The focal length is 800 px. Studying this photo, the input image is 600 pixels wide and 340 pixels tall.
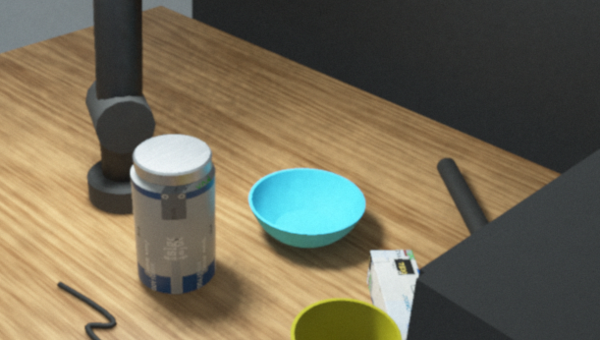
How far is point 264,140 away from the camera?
1088 mm

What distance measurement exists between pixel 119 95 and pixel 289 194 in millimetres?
226

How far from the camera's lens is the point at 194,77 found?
48.87 inches

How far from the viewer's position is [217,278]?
839 millimetres

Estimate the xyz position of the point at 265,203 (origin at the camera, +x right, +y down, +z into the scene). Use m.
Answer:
(-0.039, 0.039, 0.923)

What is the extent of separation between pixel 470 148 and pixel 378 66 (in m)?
0.272

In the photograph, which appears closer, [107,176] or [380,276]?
[380,276]

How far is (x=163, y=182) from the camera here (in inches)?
29.12

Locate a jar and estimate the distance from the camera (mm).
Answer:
(174, 213), 755 mm

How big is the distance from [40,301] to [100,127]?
7.54 inches

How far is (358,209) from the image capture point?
89.9 cm

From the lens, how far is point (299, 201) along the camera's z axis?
94.7 cm

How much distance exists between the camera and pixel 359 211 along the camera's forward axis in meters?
0.890

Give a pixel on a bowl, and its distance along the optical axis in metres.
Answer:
[306,206], 0.945 metres

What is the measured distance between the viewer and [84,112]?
112.7cm

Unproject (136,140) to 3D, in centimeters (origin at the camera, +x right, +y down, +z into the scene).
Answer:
(-17.9, -3.3, 88.5)

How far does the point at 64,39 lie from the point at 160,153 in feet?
2.160
